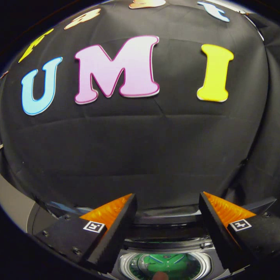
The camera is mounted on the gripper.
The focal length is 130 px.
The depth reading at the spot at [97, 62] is 42 cm.
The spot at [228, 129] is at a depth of 51 cm.
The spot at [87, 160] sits 62 cm from the camera.
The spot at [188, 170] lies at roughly 62 cm from the camera.
